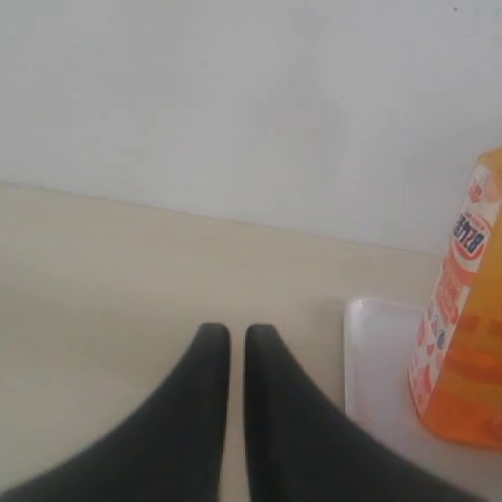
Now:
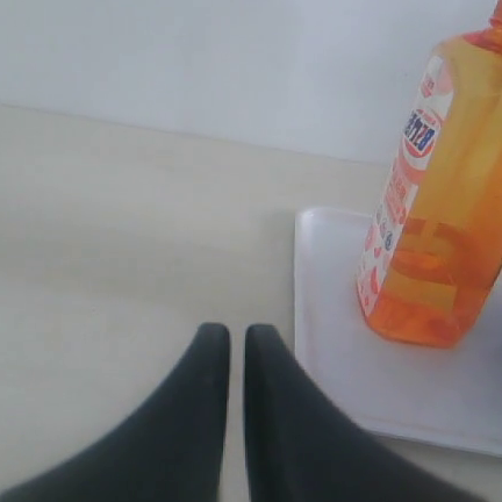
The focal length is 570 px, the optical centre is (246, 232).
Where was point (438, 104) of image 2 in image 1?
[486, 210]
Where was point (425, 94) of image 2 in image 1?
[474, 200]
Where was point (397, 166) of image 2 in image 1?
[448, 266]
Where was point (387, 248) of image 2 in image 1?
[440, 346]
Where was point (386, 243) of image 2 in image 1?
[438, 341]
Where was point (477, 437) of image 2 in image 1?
out of view
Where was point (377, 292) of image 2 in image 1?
[430, 390]
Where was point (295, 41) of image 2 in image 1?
[346, 138]
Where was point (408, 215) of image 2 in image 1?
[460, 315]
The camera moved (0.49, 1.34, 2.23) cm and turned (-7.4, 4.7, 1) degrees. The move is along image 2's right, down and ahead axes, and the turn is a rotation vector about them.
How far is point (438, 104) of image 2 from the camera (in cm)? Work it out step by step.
Same point in image 1: (486, 210)
Lens distortion: small
Without the rotation = (486, 210) rotated by (7.4, -4.7, -1) degrees = (434, 134)
Shift in y = 134 - 104 = 30 px
Pixels from centre = 134 - 232 = -98 px
Depth = (focal length · move down - pixels from centre · move ahead) / shift = (570 · 1.34 - (-98) · 2.23) / 30 = (763.8 - (-218.54)) / 30 = 982.34 / 30 = 32.7 cm
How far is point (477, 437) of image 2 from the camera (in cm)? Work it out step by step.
Same point in image 1: out of view, so can't triangulate
Estimated depth ≈ 35.7 cm
